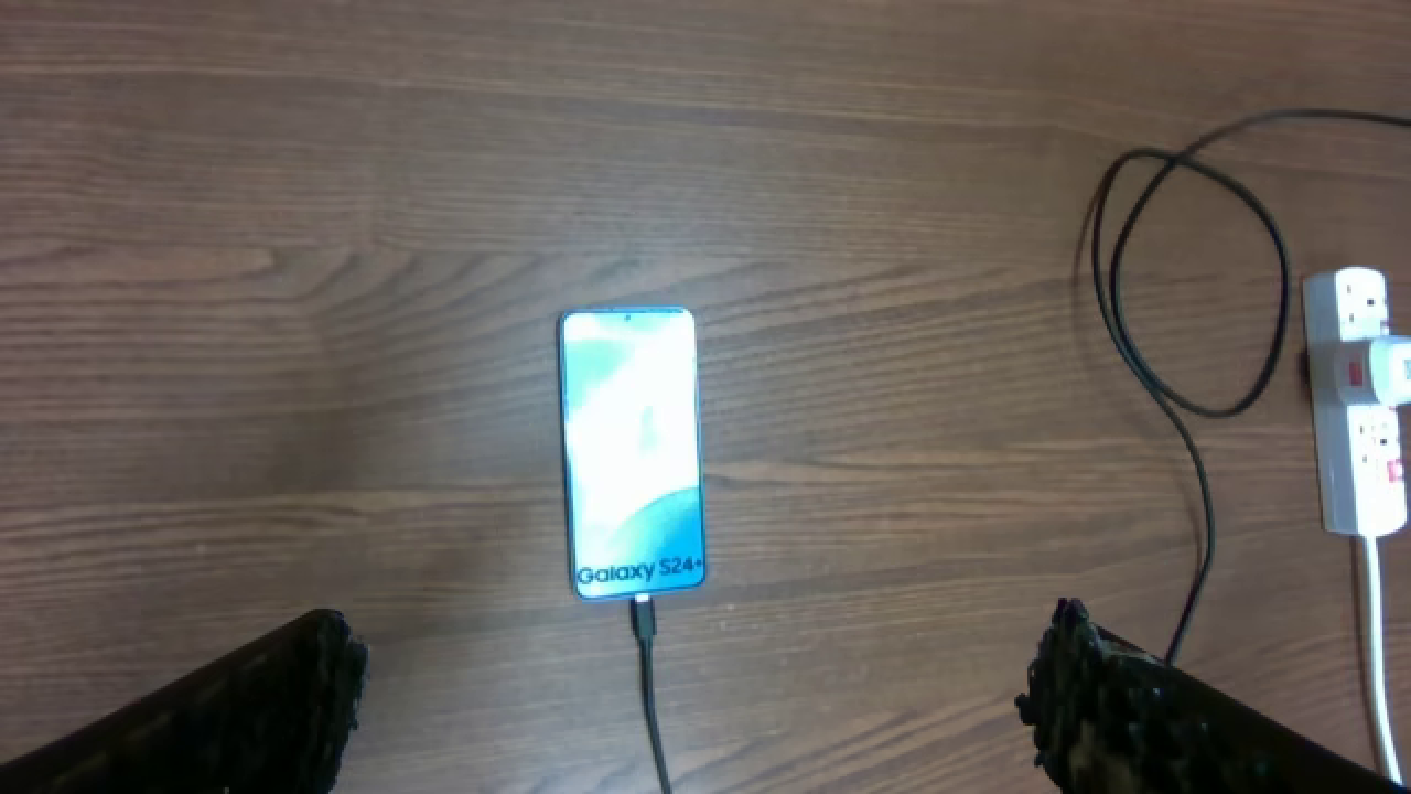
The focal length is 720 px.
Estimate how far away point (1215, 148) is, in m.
0.55
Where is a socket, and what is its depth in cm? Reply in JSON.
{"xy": [1345, 294], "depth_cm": 54.4}
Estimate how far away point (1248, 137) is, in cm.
55.7
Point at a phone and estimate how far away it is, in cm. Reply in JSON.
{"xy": [625, 345], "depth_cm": 39.9}
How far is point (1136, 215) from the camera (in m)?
0.52
